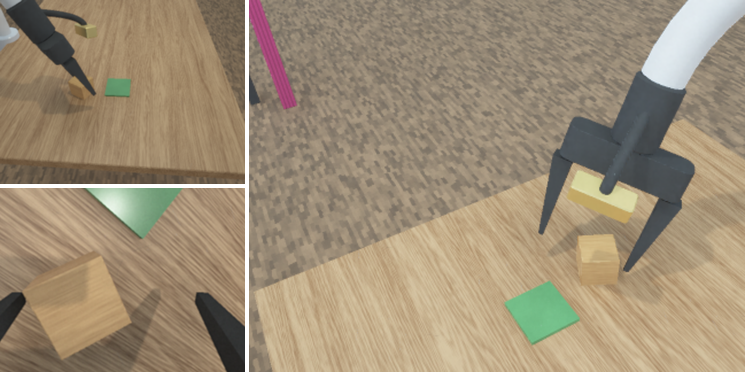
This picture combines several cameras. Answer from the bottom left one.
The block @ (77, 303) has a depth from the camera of 4.4 in.
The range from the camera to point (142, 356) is 7.2 in.
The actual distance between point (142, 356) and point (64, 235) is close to 4.9 in.
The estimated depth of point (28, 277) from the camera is 5.7 in.
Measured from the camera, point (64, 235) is 5.7 in away.
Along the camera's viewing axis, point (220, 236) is 6.9 in out.
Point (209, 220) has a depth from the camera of 6.7 in.
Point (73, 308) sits 4.4 in from the camera.
